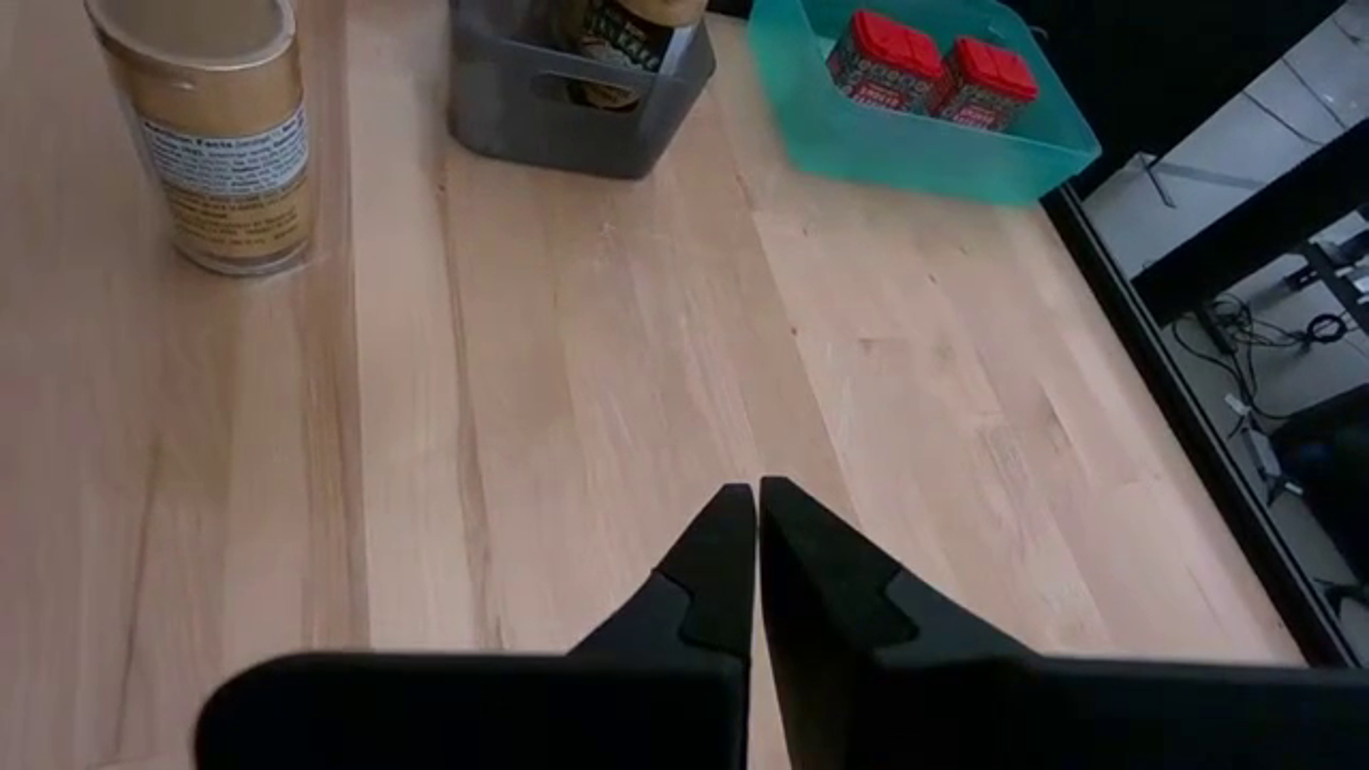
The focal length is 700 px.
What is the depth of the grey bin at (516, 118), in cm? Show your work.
Physical size ≈ 12.6 cm
Opposite edges: (452, 68), (691, 106)
Size in pixels = √((691 − 452)² + (106 − 68)²) = 242 px
Distance = focal length × physical size / size in pixels = 700 × 12.6 / 242 = 36.4 cm
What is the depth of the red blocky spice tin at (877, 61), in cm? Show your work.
Physical size ≈ 7.9 cm
Opposite edges: (838, 45), (938, 87)
Size in pixels = √((938 − 838)² + (87 − 45)²) = 108 px
Distance = focal length × physical size / size in pixels = 700 × 7.9 / 108 = 51.2 cm
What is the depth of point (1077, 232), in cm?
57.3
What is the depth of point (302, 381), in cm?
29.3
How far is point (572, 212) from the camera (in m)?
0.394
